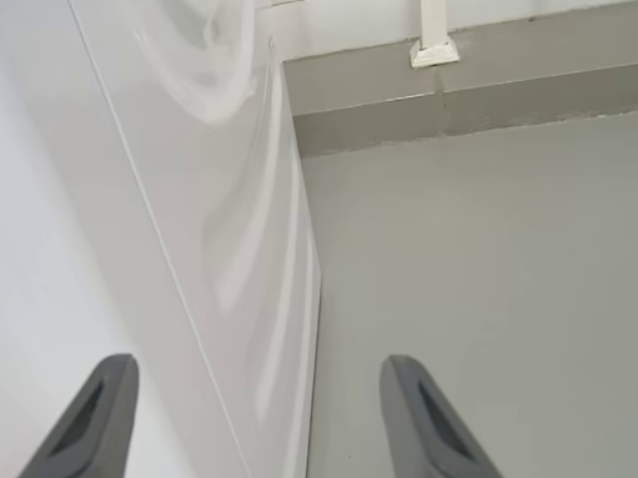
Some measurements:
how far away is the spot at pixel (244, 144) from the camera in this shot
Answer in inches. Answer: The distance between the lens and the spot at pixel (244, 144) is 16.0 in.
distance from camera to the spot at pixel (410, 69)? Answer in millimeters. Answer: The spot at pixel (410, 69) sits 1015 mm from the camera.
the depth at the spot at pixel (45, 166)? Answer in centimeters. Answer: From the lens, the spot at pixel (45, 166) is about 17.1 cm away.
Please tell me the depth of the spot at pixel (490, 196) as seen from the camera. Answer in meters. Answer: The camera sees the spot at pixel (490, 196) at a depth of 0.832 m.
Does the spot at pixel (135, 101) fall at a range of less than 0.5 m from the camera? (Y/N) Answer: Y.
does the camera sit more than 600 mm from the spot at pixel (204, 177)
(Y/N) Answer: N.
